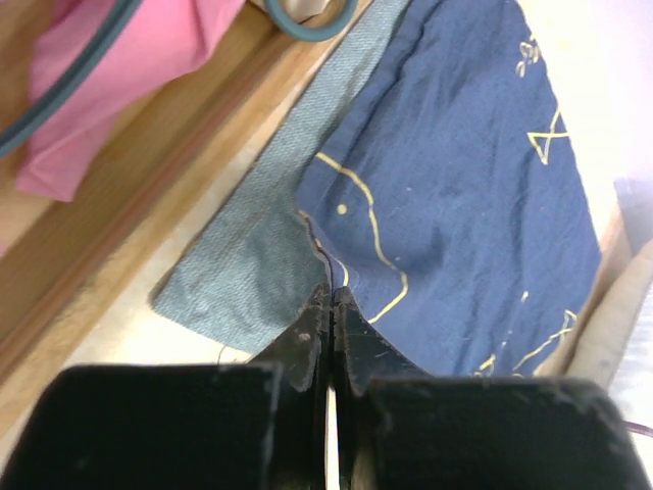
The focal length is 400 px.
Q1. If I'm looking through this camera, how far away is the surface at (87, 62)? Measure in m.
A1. 0.162 m

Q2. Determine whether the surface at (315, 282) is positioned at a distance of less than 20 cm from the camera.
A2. no

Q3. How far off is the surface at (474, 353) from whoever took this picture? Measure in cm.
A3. 42.2 cm

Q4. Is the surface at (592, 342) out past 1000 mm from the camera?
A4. no

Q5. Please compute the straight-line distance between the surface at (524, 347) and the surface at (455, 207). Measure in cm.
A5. 23.7 cm

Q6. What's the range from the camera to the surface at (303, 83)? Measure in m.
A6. 0.271 m

